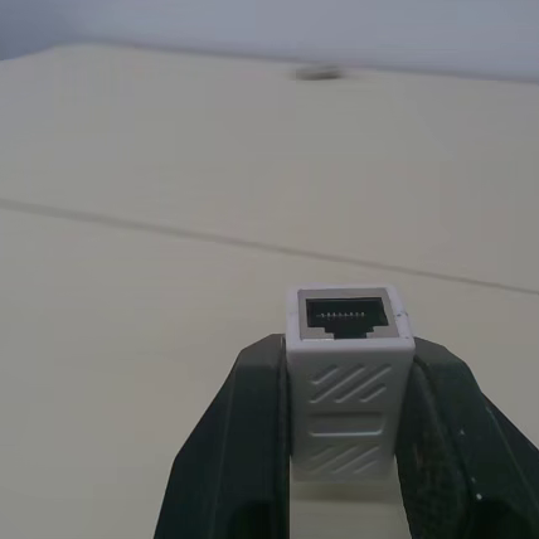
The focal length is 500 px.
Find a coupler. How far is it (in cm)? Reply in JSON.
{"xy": [349, 367], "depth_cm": 7.9}
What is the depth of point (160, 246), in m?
0.204
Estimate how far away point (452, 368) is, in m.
0.076
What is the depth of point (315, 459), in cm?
9.1
